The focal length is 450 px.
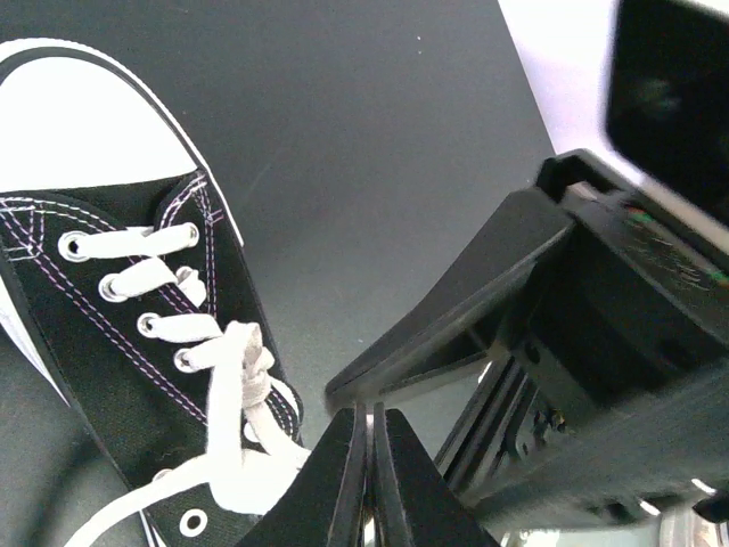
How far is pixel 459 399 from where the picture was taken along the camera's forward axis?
1.091ft

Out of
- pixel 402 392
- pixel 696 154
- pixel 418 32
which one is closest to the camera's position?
pixel 696 154

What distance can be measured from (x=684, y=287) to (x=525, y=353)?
0.213 ft

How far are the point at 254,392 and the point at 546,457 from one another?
3.73 inches

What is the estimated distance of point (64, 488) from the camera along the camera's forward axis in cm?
15.6

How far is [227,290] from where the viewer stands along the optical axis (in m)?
0.184

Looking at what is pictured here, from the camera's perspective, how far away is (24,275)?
133mm

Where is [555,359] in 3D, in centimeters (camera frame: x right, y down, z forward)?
(6.2, 2.7, 14.5)

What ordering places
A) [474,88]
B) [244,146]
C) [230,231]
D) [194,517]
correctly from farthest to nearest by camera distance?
[474,88] → [244,146] → [230,231] → [194,517]

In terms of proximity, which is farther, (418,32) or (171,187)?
(418,32)

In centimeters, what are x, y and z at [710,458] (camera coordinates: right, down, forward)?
(6.3, 3.3, 8.1)

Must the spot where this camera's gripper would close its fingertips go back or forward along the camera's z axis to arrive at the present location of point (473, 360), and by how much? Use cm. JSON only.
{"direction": "forward", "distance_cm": 4.7}

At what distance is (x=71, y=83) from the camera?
145mm

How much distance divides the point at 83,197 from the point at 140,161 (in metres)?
0.026

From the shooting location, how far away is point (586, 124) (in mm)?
578

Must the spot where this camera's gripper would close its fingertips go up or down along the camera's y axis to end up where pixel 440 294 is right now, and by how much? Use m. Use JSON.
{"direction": "up", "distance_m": 0.029}

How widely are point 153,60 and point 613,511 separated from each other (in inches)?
9.79

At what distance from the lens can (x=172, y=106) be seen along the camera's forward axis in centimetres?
21.0

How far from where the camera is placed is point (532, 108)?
1.776 feet

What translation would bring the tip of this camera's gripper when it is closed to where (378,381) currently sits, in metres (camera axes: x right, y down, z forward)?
(0.003, -0.007, 0.017)

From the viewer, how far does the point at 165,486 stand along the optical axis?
14.5cm

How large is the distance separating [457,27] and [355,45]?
0.173 metres

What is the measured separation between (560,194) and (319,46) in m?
0.218

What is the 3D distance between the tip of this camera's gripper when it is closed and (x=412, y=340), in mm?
25

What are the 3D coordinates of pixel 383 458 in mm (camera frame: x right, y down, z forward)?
(3, 28, 68)

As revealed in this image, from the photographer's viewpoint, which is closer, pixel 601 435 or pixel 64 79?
pixel 601 435

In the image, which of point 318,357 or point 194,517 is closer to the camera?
point 194,517
